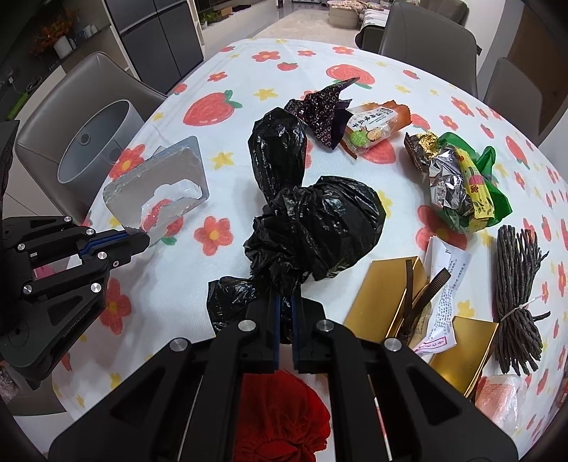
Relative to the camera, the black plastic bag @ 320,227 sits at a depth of 10.7 centimetres.
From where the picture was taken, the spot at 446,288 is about 15.1 centimetres away.
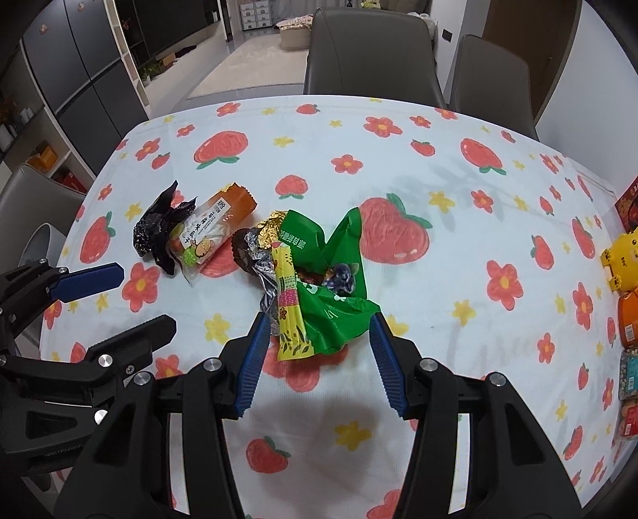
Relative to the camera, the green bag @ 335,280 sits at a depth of 15.3 centimetres.
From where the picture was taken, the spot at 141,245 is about 19.5 centimetres away.
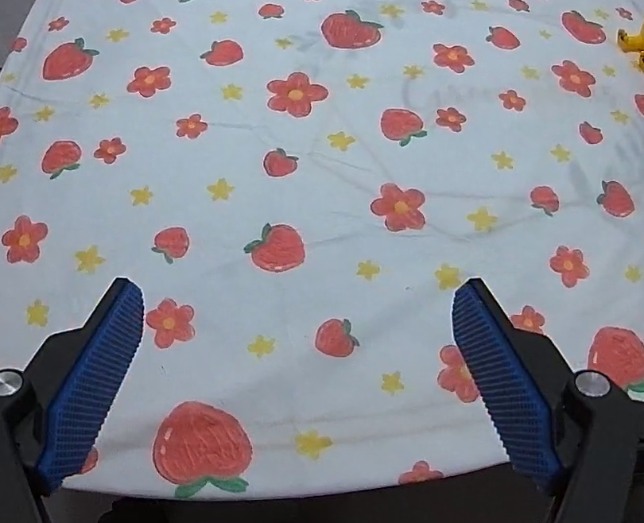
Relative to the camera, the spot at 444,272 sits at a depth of 43.6 centimetres.
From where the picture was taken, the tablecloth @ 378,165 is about 48.2 centimetres away.
